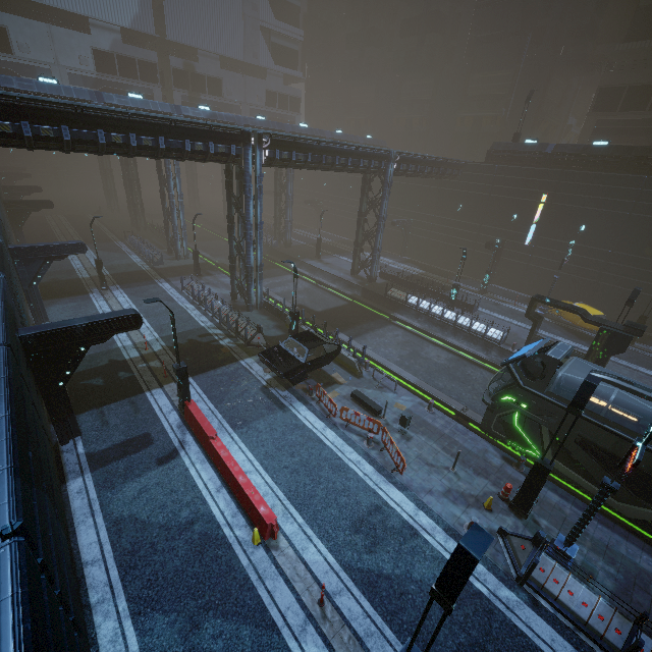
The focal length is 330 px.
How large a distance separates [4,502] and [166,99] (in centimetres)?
6406

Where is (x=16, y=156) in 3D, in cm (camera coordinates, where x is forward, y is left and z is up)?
(6425, 6094, 3343)

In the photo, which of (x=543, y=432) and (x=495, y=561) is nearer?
(x=495, y=561)

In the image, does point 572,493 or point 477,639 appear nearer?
point 477,639

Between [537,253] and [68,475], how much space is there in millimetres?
39386

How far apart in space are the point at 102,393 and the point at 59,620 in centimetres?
1263

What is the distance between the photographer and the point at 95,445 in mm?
12922

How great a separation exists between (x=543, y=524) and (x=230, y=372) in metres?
15.2

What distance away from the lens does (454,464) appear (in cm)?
1320

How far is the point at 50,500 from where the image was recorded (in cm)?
721

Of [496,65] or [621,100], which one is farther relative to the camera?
[496,65]

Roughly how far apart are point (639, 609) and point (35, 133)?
1082 inches

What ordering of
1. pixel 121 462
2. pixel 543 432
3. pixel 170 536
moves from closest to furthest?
pixel 170 536, pixel 121 462, pixel 543 432

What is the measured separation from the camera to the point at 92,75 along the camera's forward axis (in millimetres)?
42719

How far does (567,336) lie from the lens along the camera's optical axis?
85.4 feet

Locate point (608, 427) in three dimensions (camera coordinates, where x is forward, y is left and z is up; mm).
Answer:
(11438, -9918, -3556)

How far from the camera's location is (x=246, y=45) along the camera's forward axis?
52875mm

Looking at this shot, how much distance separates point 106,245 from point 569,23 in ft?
202

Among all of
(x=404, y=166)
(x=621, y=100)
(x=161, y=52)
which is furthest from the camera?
(x=161, y=52)

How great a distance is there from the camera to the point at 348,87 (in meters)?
62.9

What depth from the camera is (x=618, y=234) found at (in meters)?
28.2

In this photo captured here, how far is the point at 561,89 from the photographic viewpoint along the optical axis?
45.7 m

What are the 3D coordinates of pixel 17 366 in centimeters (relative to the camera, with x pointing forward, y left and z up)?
(863, 816, -107)
